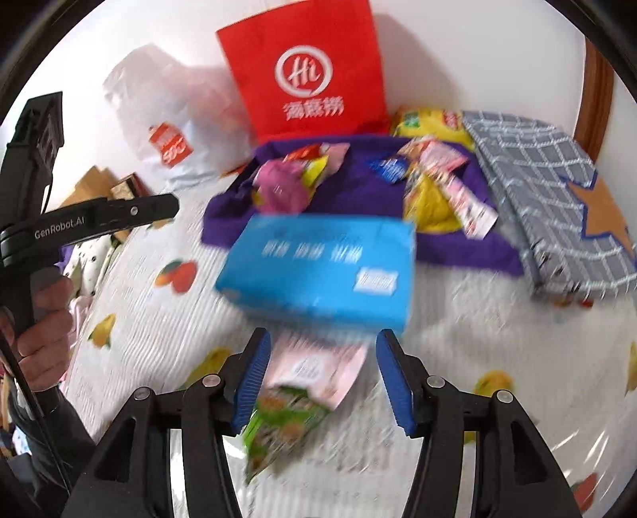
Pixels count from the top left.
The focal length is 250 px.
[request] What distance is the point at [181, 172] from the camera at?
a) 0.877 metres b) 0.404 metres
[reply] b)
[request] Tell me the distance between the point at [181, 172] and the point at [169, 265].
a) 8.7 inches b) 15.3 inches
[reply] a)
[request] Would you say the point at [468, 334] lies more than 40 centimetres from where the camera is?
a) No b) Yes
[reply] a)
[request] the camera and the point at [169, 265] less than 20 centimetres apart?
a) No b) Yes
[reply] a)
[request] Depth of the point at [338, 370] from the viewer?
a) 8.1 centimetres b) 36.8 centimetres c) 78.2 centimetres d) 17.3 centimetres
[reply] d)
